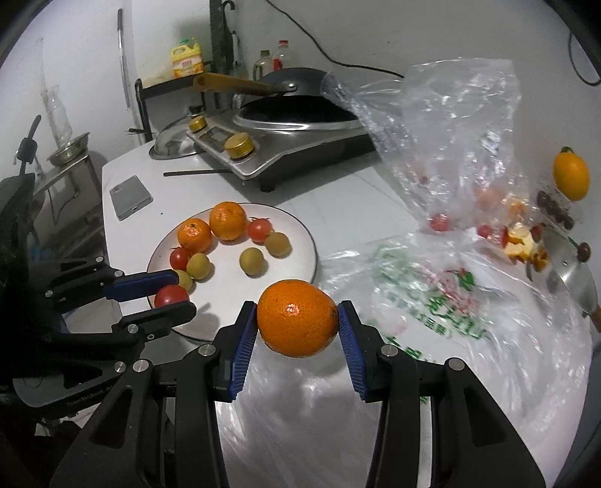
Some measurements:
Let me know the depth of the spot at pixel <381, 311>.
20.7 centimetres
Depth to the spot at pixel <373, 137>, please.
35.0 centimetres
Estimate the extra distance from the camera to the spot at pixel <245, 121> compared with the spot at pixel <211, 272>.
13.4 centimetres
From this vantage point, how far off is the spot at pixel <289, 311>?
10.3 centimetres
